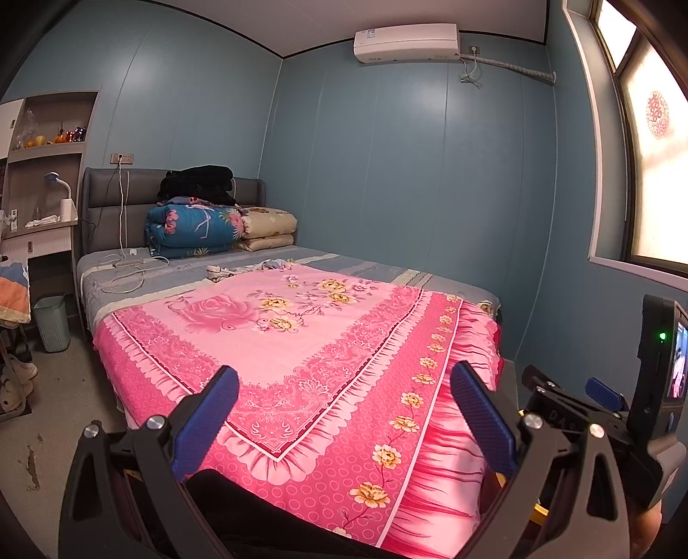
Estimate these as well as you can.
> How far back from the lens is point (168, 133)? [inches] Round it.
60 inches.
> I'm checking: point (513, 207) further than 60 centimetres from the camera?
Yes.
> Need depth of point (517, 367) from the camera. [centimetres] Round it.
148 centimetres.
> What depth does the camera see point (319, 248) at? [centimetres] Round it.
234 centimetres.
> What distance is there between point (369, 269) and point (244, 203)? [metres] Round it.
1.48 metres.
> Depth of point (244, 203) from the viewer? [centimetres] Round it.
238 centimetres.
